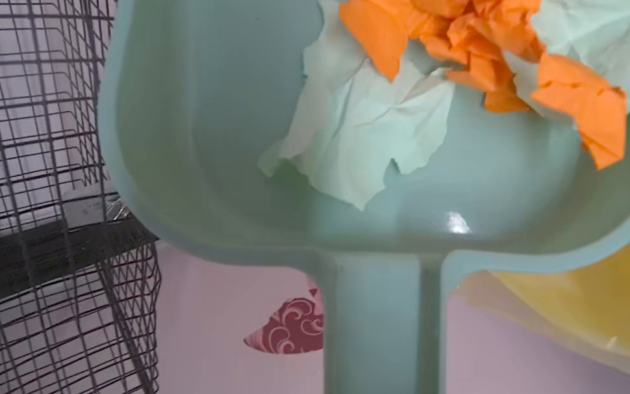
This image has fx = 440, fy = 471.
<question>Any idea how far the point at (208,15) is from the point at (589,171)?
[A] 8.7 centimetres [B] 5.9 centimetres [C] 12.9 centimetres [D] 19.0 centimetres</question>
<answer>C</answer>
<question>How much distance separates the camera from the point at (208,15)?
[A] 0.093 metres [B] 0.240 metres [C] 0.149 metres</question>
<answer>C</answer>
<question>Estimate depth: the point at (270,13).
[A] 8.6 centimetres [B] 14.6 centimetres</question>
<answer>B</answer>
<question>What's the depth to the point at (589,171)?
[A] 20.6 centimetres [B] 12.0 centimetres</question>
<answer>B</answer>
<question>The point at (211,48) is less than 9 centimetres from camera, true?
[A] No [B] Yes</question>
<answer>A</answer>
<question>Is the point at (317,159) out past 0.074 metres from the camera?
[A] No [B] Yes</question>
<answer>B</answer>
